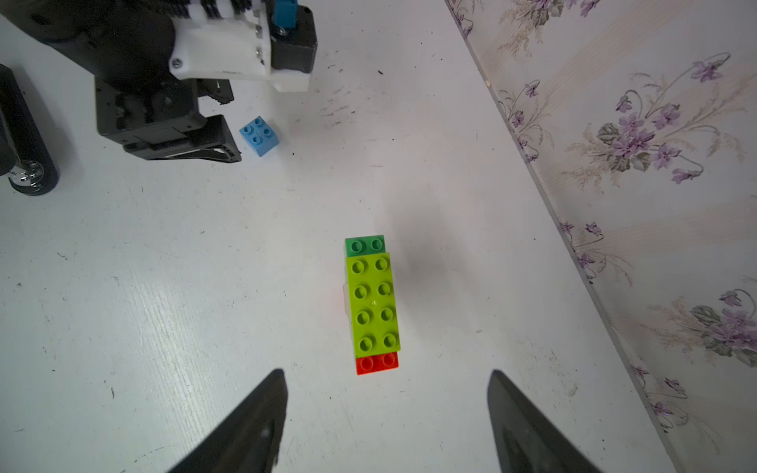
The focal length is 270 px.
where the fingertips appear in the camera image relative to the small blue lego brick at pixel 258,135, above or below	Below.
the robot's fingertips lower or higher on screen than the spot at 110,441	Higher.
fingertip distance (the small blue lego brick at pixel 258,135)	327 mm.
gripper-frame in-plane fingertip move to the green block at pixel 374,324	Left by 6 mm / down by 44 mm.
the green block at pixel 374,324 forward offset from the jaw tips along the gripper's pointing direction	75 mm.
